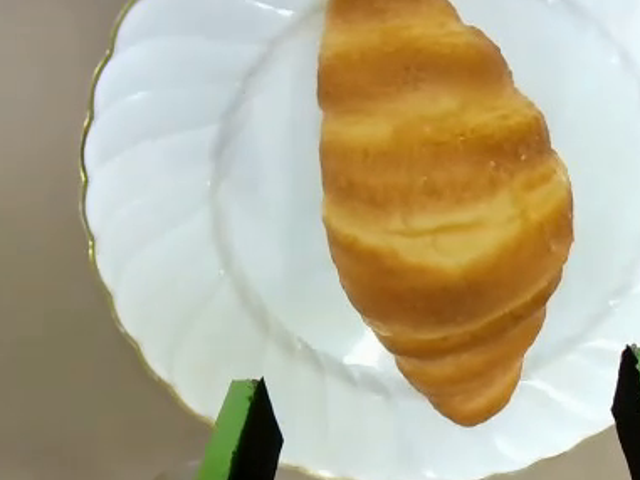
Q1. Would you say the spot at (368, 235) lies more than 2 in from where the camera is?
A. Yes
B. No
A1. A

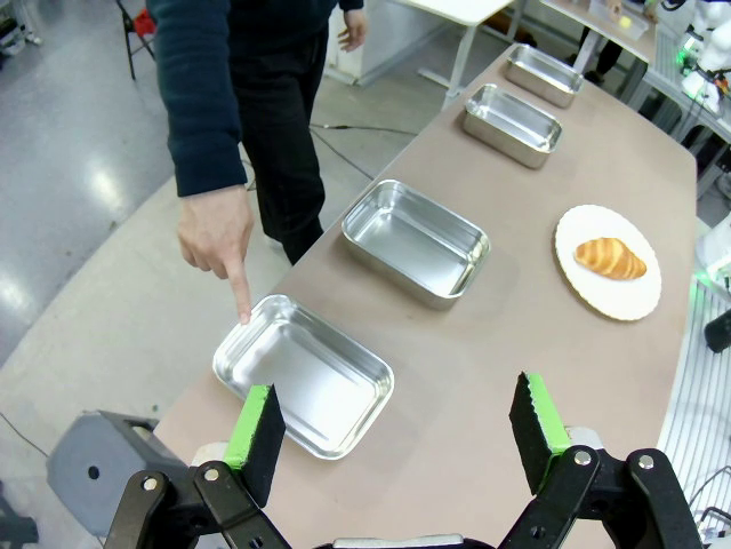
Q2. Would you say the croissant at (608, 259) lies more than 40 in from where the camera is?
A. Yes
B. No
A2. B

